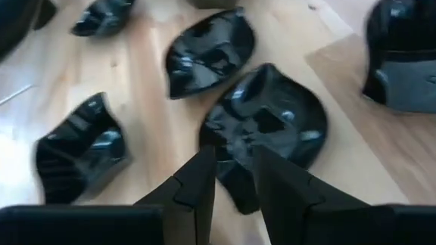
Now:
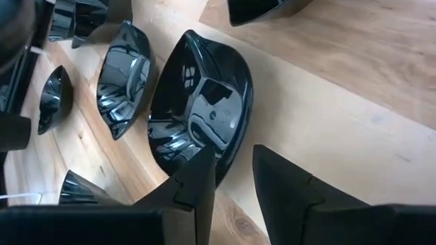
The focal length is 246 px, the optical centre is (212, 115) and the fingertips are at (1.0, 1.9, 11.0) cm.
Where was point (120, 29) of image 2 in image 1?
[228, 12]
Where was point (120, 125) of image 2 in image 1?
[185, 91]
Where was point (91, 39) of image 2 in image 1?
out of view
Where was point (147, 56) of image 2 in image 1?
[241, 51]
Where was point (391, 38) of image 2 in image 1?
out of view
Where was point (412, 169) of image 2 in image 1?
out of view
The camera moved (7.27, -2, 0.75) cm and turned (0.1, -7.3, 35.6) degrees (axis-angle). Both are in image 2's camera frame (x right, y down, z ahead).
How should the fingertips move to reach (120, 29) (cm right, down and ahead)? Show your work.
In image 1: (228, 12)
Lens distortion: small
Corrected for the turn = (228, 12) rotated by (-0.1, 7.3, -35.6) degrees = (195, 13)
Shift in x = 195 − 120 = 75 px
Pixels from centre = 195 − 212 = -17 px
Depth = (focal length × move right − pixels from centre × move ahead) / shift = (246 × 7.27 − (-17) × 0.75) / 75 = (1788.42 − (-12.75)) / 75 = 1801.17 / 75 = 24.0 cm
Right of the camera = (x − centre x) × depth / focal length = (120 − 212) × 24.0 / 246 = -9.0 cm
Down from the camera = (y − centre y) × depth / focal length = (29 − 115) × 24.0 / 246 = -8.4 cm
Offset = (right, down, depth) − fingertips = (-9.0, -8.4, 24.0) − (1.0, 1.9, 11.0) = (-10.0, -10.3, 13.0) cm
Between the fingers? no
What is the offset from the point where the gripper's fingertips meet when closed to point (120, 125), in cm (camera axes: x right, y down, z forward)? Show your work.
In image 1: (185, 91)
Lens distortion: small
Corrected for the turn = (185, 91) rotated by (-0.1, 7.3, -35.6) degrees = (206, 102)
Shift in x = 206 − 120 = 86 px
Pixels from centre = 206 − 212 = -6 px
Depth = (focal length × move right − pixels from centre × move ahead) / shift = (246 × 7.27 − (-6) × 0.75) / 86 = (1788.42 − (-4.5)) / 86 = 1792.92 / 86 = 20.8 cm
Right of the camera = (x − centre x) × depth / focal length = (120 − 212) × 20.8 / 246 = -7.8 cm
Down from the camera = (y − centre y) × depth / focal length = (125 − 115) × 20.8 / 246 = 0.8 cm
Offset = (right, down, depth) − fingertips = (-7.8, 0.8, 20.8) − (1.0, 1.9, 11.0) = (-8.8, -1.1, 9.8) cm
Between the fingers? no
